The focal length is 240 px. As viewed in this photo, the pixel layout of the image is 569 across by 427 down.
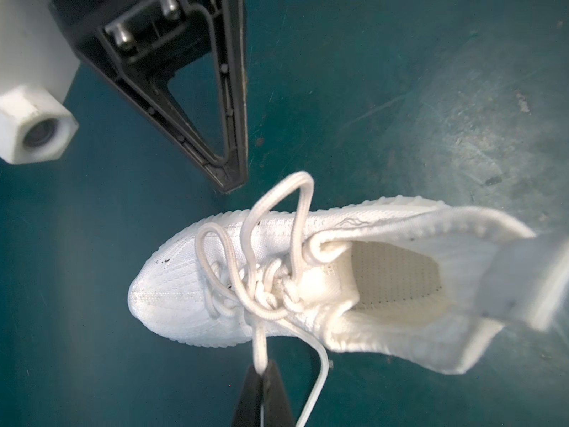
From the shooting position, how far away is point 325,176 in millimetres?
187

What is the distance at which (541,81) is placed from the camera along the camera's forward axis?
162mm

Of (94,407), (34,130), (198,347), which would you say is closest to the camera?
(34,130)

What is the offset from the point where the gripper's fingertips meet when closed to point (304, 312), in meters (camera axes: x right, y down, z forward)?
(0.020, -0.012, 0.026)

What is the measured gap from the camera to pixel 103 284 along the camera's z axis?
23.2 centimetres

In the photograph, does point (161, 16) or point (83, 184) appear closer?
point (161, 16)

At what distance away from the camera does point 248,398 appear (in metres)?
0.069

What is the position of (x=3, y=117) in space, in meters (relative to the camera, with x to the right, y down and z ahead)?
(-0.125, -0.040, 0.097)

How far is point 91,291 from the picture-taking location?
0.772 feet

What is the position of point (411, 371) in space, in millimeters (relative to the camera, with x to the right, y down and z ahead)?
(81, 96, 157)

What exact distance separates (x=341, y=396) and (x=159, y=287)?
15.2 centimetres

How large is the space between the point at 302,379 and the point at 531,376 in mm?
132

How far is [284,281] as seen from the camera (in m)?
0.115

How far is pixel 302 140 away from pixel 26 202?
36.5 cm

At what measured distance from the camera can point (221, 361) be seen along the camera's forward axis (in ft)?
0.619

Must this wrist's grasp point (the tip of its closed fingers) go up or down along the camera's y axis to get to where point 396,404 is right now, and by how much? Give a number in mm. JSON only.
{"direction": "down", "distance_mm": 59}

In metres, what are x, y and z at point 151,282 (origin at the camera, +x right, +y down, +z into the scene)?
(-0.105, 0.050, 0.173)

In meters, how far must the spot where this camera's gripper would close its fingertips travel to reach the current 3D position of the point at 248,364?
0.111

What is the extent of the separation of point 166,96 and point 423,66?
0.554 ft

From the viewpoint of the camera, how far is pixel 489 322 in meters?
0.066

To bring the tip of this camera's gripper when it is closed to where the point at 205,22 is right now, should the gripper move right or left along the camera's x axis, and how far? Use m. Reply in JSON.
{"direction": "left", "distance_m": 0.019}

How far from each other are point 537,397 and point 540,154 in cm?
12.9

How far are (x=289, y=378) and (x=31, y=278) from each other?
33.9 centimetres

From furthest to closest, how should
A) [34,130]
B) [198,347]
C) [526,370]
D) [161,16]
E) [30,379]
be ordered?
[30,379], [198,347], [526,370], [34,130], [161,16]

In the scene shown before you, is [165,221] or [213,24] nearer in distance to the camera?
[213,24]

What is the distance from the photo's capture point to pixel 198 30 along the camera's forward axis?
92 millimetres
